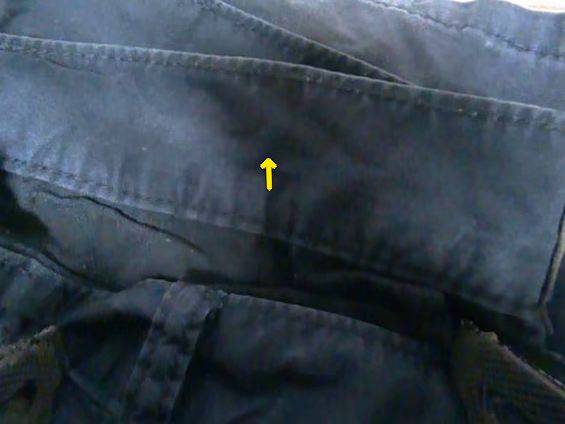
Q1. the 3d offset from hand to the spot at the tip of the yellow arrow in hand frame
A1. right 0.1 inches / up 1.1 inches / forward 1.7 inches

